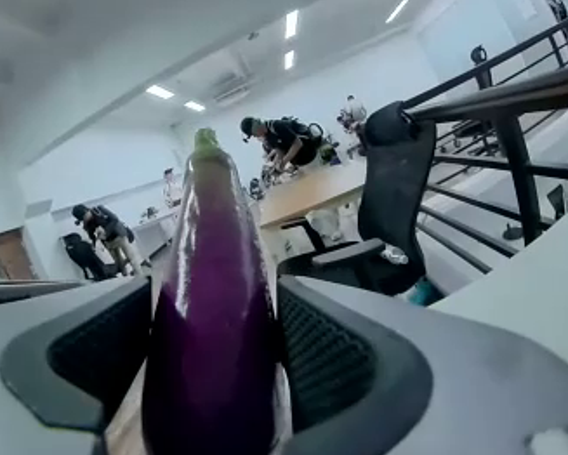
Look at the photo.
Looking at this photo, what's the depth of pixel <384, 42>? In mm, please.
Looks like 5099 mm.

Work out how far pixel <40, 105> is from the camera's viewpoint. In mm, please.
1807 mm, roughly.

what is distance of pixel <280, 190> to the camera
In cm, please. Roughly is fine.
Maybe 226 cm.

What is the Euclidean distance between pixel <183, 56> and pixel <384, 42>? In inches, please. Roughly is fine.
approx 214 in

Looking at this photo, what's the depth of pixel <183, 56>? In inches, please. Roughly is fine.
69 in, roughly.

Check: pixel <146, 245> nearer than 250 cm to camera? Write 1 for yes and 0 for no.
0

